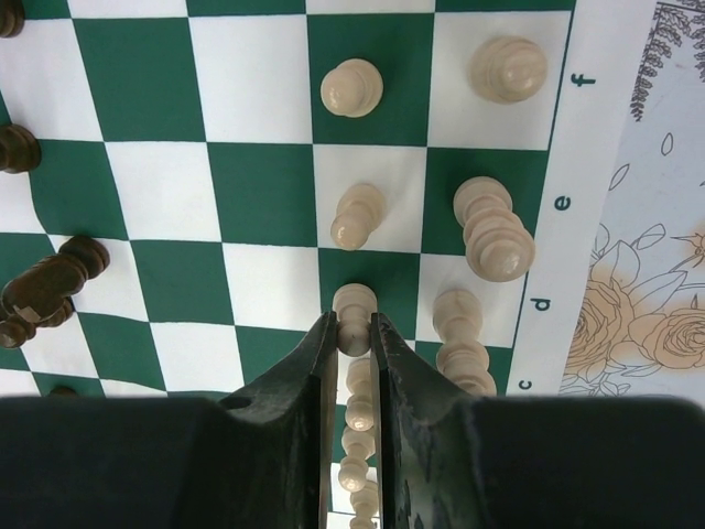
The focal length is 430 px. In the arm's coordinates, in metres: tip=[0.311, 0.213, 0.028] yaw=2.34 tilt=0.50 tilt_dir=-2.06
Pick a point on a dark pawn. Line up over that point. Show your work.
Dark pawn: pixel (20, 153)
Going straight down, the gripper lands at: (351, 325)
Gap right in the image: about -0.119 m
Gap up in the image: about 0.055 m
Image right, in the arm's axes = (cos(yaw), sin(yaw)) = (cos(2.34), sin(2.34)) = (-0.696, 0.718)
Image up, in the arm's axes = (-sin(yaw), cos(yaw)) = (-0.718, -0.696)
Move = gap right * image right + gap up * image up = -0.119 * (-0.696, 0.718) + 0.055 * (-0.718, -0.696) = (0.043, -0.124) m
New position = tip + move = (0.311, 0.213) + (0.043, -0.124) = (0.354, 0.089) m
Distance to move = sqrt(0.043^2 + (-0.124)^2) = 0.131 m
Lined up before moving (within 0.02 m)? 0.131 >= 0.02, so no
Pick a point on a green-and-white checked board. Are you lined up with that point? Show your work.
Green-and-white checked board: pixel (196, 154)
Going straight down, the gripper lands at: (351, 325)
Gap right in the image: about -0.057 m
Gap up in the image: about 0.055 m
Image right, in the arm's axes = (cos(yaw), sin(yaw)) = (cos(2.34), sin(2.34)) = (-0.696, 0.718)
Image up, in the arm's axes = (-sin(yaw), cos(yaw)) = (-0.718, -0.696)
Move = gap right * image right + gap up * image up = -0.057 * (-0.696, 0.718) + 0.055 * (-0.718, -0.696) = (0.000, -0.079) m
New position = tip + move = (0.311, 0.213) + (0.000, -0.079) = (0.311, 0.134) m
Distance to move = sqrt(0.000^2 + (-0.079)^2) = 0.079 m
Lined up (within 0.02 m)? 0.079 >= 0.02, so no
